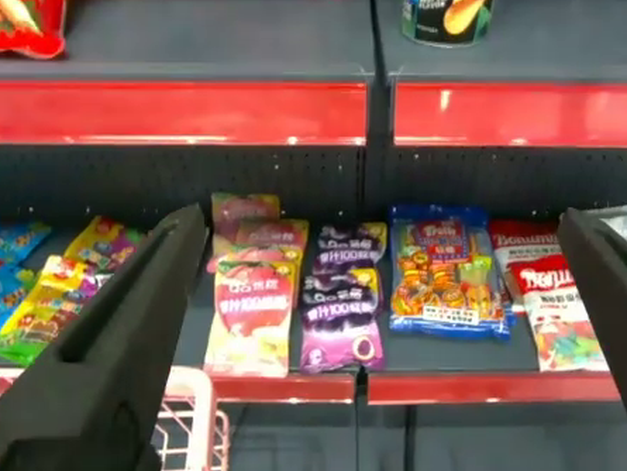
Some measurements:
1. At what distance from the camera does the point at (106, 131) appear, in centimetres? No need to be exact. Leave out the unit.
32
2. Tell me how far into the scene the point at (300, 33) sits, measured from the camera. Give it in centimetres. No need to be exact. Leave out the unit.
34
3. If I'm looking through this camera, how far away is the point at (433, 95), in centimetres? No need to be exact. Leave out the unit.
28
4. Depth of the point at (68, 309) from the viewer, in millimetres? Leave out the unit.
670
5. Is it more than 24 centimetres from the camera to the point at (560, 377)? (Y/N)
Y
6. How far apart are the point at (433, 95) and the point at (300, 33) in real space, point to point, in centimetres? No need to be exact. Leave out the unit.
12
